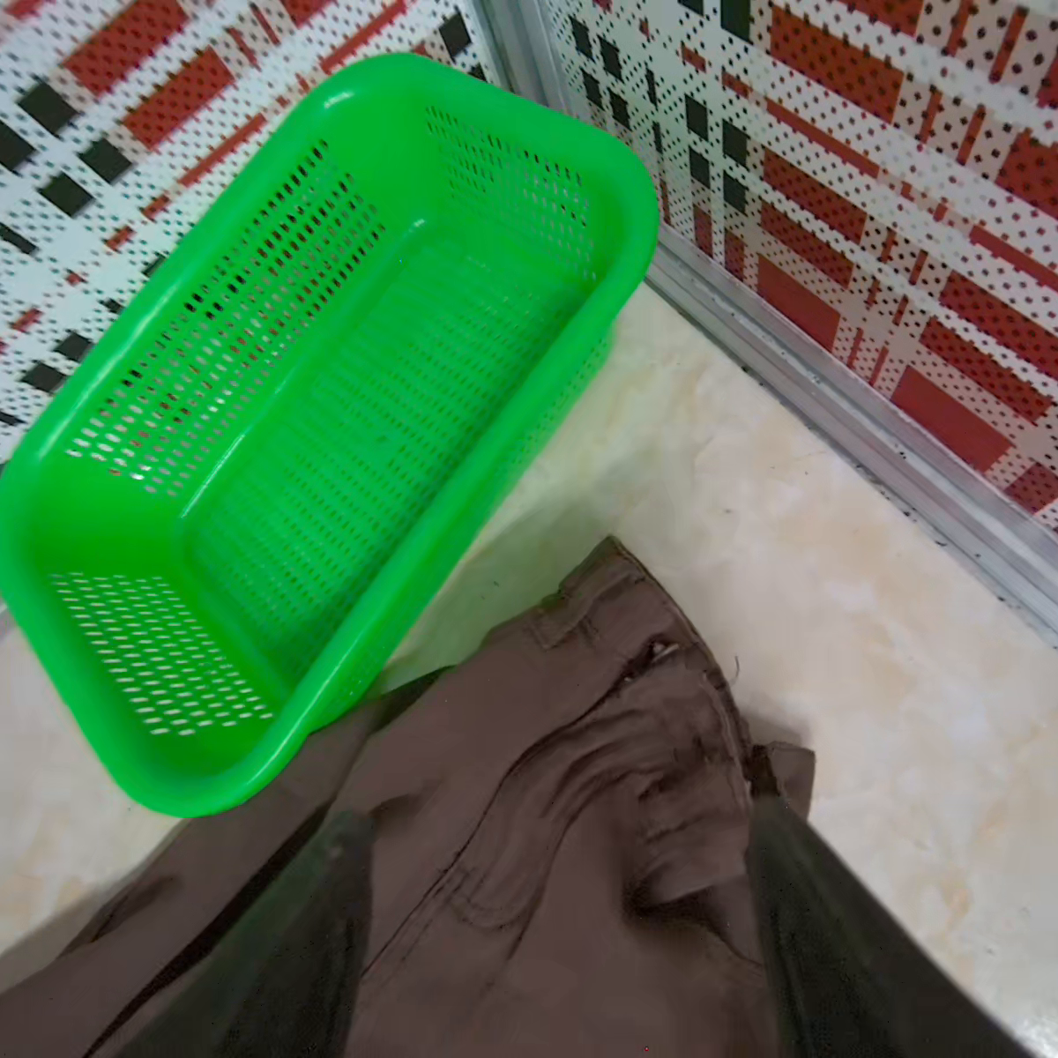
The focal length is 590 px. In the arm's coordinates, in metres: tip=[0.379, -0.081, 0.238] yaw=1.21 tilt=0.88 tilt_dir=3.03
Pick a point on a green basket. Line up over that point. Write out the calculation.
Green basket: at (277, 453)
Where the gripper would land: (676, 806)
Error right in the image ≈ -0.271 m
Error up in the image ≈ 0.212 m
Image right, in the arm's axes = (cos(yaw), sin(yaw)) = (cos(1.21), sin(1.21)) = (0.353, 0.936)
Image up, in the arm's axes = (-sin(yaw), cos(yaw)) = (-0.936, 0.353)
Move = error right × image right + error up × image up = -0.271 × (0.353, 0.936) + 0.212 × (-0.936, 0.353) = (-0.294, -0.179) m
New position = tip + move = (0.379, -0.081) + (-0.294, -0.179) = (0.085, -0.260) m
Distance to move = √((-0.294)² + (-0.179)²) = 0.344 m
Already lined up (within 0.02 m)? 0.344 ≥ 0.02, so no
